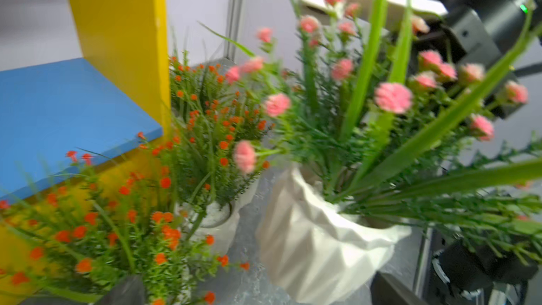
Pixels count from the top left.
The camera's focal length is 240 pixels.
Along the line the hand is pointing, how far ahead of the fingertips does the orange plants at pixel column 204, row 151 lie? [meters] Round it.
Answer:
approximately 0.17 metres
How much do the fingers need to go left or right to get in line with the orange plants at pixel column 204, row 151? [meters] Round it.
Answer:
0.05 metres to the left
